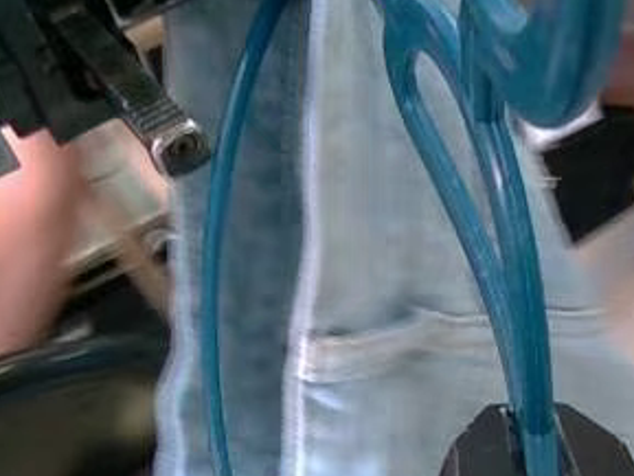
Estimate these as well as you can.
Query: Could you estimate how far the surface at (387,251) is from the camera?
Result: About 154 mm.
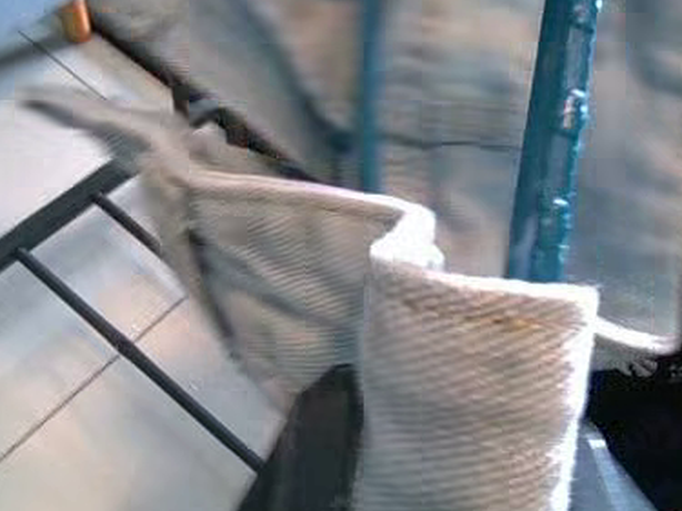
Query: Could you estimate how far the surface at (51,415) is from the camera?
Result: About 797 mm.
